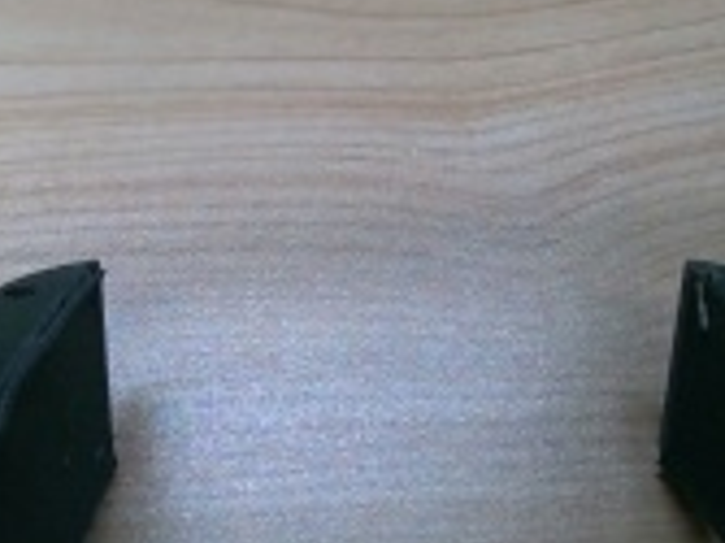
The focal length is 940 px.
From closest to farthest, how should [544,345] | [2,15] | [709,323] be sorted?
[709,323] < [544,345] < [2,15]

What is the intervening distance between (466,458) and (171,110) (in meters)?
0.061

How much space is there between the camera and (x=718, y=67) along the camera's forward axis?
0.138 m

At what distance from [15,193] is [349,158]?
44 millimetres

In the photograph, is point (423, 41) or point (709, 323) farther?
point (423, 41)

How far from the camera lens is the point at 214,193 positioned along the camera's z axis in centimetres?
12.1

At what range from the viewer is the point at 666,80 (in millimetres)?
136

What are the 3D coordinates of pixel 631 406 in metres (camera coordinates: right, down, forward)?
(0.031, 0.015, 0.110)

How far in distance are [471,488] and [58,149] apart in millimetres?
69

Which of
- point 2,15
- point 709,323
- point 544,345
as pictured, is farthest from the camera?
point 2,15

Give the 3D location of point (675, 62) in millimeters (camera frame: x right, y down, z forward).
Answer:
(44, -30, 138)

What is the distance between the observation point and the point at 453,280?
0.384 ft

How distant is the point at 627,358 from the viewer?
11.3 cm

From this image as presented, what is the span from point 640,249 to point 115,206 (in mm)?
67

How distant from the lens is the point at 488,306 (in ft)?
0.380

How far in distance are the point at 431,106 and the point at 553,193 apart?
21 mm

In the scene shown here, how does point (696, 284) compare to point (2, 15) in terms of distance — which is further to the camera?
point (2, 15)

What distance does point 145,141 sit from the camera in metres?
0.125

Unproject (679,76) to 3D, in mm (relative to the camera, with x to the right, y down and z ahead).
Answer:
(45, -28, 137)

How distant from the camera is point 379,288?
116mm

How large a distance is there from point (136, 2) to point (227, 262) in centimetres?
4.7

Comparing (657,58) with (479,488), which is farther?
(657,58)

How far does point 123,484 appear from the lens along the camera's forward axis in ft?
0.332
